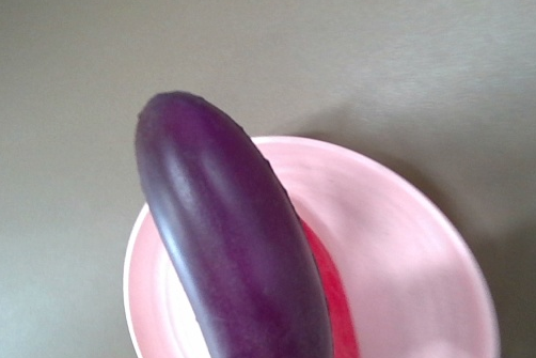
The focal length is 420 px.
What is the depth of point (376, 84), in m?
0.184
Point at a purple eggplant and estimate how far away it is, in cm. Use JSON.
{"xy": [229, 223], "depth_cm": 11.2}
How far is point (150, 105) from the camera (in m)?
0.114
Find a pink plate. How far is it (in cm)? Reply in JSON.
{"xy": [418, 296], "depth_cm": 19.2}
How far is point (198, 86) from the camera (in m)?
0.212
